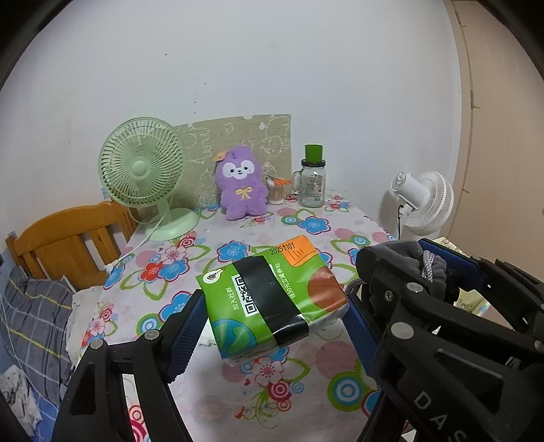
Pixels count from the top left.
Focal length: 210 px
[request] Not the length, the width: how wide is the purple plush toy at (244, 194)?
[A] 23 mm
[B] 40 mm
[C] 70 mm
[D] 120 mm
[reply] [D] 120 mm
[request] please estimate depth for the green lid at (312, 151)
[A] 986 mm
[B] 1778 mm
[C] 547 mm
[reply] [C] 547 mm
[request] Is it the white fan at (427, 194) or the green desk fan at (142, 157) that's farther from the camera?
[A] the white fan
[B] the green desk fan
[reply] [A] the white fan
